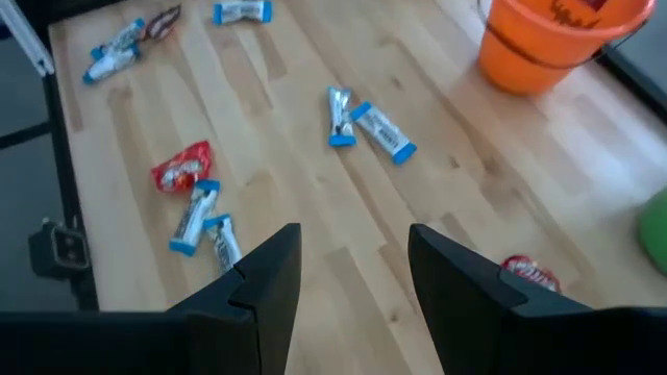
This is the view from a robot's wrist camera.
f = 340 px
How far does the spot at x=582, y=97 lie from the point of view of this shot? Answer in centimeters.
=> 46.3 centimeters.
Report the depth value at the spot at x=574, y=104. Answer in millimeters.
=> 459 millimeters.
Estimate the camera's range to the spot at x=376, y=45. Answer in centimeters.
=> 51.5 centimeters.
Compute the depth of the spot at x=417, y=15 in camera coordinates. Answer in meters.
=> 0.539 meters.
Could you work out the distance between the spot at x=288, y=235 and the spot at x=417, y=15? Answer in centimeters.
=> 54.7 centimeters.
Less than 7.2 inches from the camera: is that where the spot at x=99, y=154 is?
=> No.
